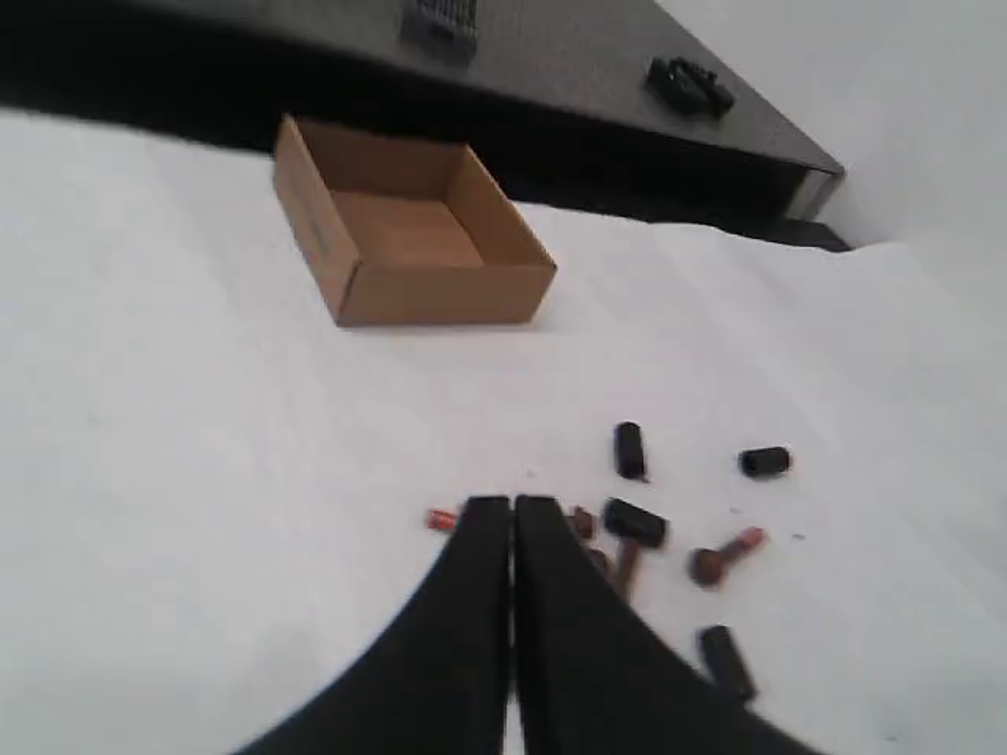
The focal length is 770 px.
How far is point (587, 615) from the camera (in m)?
0.082
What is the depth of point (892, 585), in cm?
47.1
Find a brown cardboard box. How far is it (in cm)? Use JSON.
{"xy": [411, 236], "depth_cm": 55.6}
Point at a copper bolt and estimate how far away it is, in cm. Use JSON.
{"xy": [708, 565], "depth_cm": 41.2}
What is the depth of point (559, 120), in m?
0.733
